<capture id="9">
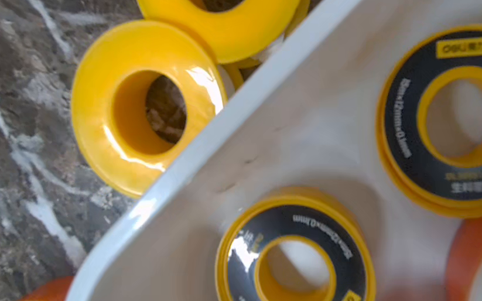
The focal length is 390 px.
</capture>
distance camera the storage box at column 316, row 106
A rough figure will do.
About 14 centimetres.

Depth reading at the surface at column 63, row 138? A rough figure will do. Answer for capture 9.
Somewhere near 18 centimetres.

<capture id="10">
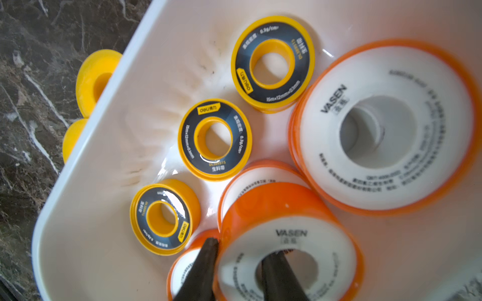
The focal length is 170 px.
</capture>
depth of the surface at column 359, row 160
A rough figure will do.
Maybe 9 centimetres.

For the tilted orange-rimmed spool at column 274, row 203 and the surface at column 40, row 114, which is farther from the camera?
the surface at column 40, row 114

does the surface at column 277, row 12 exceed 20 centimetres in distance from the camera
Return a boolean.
False

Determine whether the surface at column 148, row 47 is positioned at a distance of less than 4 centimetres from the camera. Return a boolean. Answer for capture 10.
False

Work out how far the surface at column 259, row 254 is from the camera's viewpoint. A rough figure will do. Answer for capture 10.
About 8 centimetres.

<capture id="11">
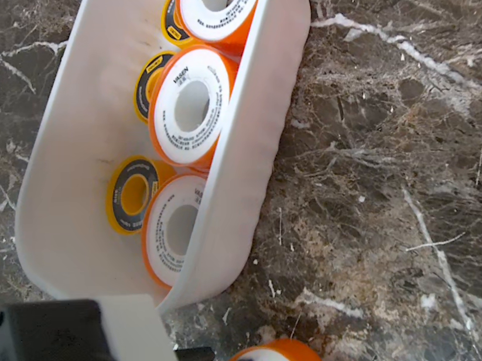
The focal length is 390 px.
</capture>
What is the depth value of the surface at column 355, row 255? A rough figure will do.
23 centimetres.

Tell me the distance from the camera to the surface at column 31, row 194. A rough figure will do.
Depth: 33 centimetres.

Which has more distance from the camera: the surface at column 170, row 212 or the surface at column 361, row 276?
The surface at column 170, row 212 is the more distant one.

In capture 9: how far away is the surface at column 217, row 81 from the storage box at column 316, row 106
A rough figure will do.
Close to 4 centimetres.

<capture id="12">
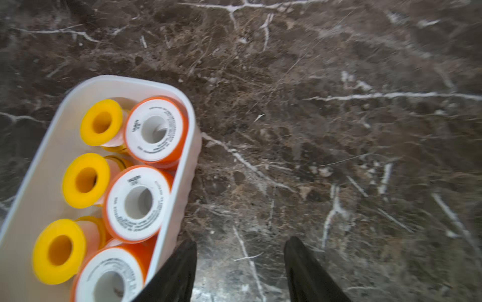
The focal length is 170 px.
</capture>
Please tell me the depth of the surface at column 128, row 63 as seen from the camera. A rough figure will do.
The camera is 28 centimetres from the surface at column 128, row 63.

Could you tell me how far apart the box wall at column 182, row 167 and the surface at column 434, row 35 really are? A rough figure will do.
About 40 centimetres, straight-line.

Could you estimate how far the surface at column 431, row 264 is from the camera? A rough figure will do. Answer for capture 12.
18 centimetres from the camera.

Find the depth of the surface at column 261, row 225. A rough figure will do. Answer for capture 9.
About 14 centimetres.

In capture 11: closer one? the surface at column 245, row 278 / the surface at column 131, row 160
The surface at column 245, row 278 sits closer.

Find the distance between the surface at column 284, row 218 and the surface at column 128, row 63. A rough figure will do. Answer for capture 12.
Close to 33 centimetres.

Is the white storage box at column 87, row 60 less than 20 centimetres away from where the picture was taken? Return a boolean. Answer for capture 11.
False

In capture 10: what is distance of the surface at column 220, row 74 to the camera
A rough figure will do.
The camera is 13 centimetres from the surface at column 220, row 74.

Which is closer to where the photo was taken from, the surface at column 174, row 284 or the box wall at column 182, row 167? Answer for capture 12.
I'd say the surface at column 174, row 284.

